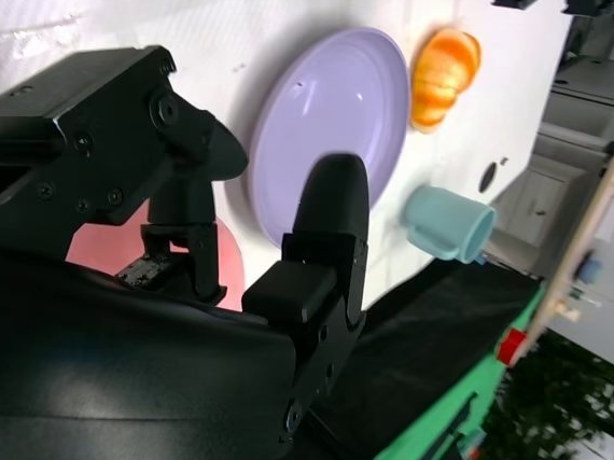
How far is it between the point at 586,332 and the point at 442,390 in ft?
6.55

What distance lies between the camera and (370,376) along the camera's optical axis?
3.049ft

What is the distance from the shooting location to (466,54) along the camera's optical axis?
1.366ft

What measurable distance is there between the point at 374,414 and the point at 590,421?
4.48 meters

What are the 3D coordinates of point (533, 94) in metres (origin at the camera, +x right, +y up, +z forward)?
(0.397, 0.238, 0.745)

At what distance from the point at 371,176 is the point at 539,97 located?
20.56 inches

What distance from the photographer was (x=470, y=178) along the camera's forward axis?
687mm

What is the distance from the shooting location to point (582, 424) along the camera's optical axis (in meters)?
4.15

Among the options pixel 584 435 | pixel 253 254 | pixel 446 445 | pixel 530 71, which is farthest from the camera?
pixel 584 435

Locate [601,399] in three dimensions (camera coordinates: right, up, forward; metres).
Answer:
(2.931, -1.683, 4.134)

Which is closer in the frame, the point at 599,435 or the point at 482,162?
the point at 482,162

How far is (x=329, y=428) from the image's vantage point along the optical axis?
847 millimetres

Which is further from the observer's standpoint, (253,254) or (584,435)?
(584,435)

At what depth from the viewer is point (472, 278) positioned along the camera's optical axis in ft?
3.70

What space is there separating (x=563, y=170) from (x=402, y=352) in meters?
1.44

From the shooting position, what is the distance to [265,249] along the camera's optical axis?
38.4 cm

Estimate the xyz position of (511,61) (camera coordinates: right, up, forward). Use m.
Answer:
(0.291, 0.240, 0.608)

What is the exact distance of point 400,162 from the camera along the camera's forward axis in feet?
1.63

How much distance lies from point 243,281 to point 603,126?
2381 millimetres

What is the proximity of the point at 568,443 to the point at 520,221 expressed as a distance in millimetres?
3377

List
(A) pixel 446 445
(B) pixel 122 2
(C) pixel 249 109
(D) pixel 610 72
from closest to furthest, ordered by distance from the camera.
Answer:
1. (B) pixel 122 2
2. (C) pixel 249 109
3. (A) pixel 446 445
4. (D) pixel 610 72

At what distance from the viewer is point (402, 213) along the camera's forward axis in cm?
55.8
